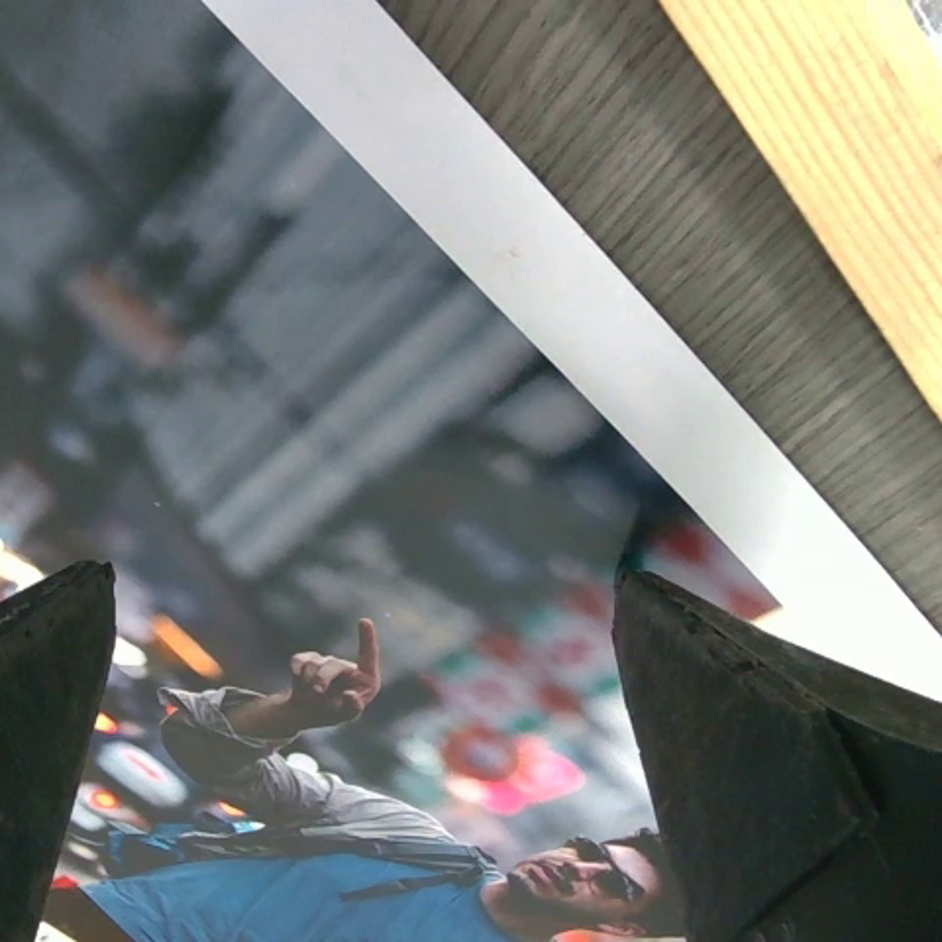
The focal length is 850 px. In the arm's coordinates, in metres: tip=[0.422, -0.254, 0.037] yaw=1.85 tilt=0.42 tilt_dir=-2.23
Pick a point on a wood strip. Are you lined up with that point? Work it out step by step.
Wood strip: at (831, 79)
Where the gripper would land: (379, 539)
Offset right in the image ~ 0.058 m
Offset up in the image ~ 0.081 m
Image right, in the arm's axes = (cos(yaw), sin(yaw)) = (cos(1.85), sin(1.85)) = (-0.276, 0.961)
Image up, in the arm's axes = (-sin(yaw), cos(yaw)) = (-0.961, -0.276)
Move = offset right * image right + offset up * image up = 0.058 * (-0.276, 0.961) + 0.081 * (-0.961, -0.276) = (-0.094, 0.033) m
Target = tip + move = (0.422, -0.254) + (-0.094, 0.033) = (0.328, -0.221) m
Length of the move = sqrt((-0.094)**2 + 0.033**2) = 0.100 m
Lined up (within 0.02 m)? 0.100 >= 0.02, so no
